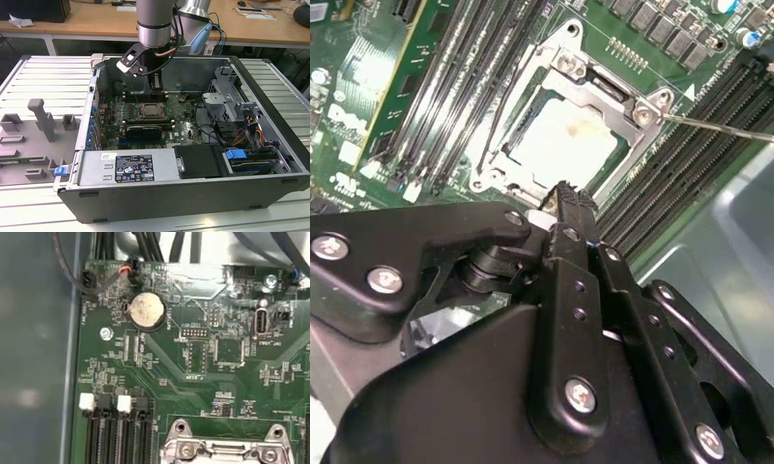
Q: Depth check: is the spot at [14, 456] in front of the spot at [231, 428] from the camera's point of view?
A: yep
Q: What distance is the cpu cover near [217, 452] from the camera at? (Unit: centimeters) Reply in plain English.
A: The cpu cover near [217, 452] appears at a camera distance of 20.6 cm.
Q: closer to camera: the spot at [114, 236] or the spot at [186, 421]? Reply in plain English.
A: The nearer to the camera, of the spot at [114, 236] and the spot at [186, 421], is the spot at [186, 421].
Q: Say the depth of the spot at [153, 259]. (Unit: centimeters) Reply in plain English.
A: The scene depth at the spot at [153, 259] is 24.4 cm.
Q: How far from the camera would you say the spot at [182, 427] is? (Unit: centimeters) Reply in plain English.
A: Looking through the camera, the spot at [182, 427] is about 21.8 cm away.
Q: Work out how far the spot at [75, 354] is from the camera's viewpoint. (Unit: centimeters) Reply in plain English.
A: From the lens, the spot at [75, 354] is about 23.2 cm away.
